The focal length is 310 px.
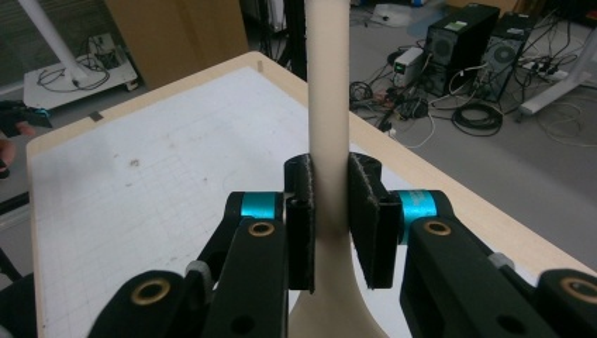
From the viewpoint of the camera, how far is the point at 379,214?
0.247ft

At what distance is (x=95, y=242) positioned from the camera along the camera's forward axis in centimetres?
44.9

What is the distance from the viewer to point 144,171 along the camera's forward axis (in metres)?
0.547

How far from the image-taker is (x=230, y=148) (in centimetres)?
56.5

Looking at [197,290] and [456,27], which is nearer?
[197,290]

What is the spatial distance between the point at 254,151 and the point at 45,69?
2502mm

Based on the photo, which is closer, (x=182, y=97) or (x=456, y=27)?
(x=182, y=97)

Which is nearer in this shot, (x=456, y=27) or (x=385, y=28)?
(x=456, y=27)

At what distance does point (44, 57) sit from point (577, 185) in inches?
128.61

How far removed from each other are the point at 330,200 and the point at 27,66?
9.758 ft

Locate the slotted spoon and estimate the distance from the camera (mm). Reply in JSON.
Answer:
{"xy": [328, 106], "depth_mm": 99}

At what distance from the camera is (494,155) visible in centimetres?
135.5

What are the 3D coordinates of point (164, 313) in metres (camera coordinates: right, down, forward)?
(-0.022, 0.024, 0.050)

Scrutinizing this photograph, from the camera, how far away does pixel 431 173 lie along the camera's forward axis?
1.612 ft

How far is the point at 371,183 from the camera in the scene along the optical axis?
8.5cm

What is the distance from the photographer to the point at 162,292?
55 millimetres

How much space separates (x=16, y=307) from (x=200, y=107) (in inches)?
17.73

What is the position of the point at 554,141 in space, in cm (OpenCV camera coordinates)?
(115.8, -12.2, 137.4)
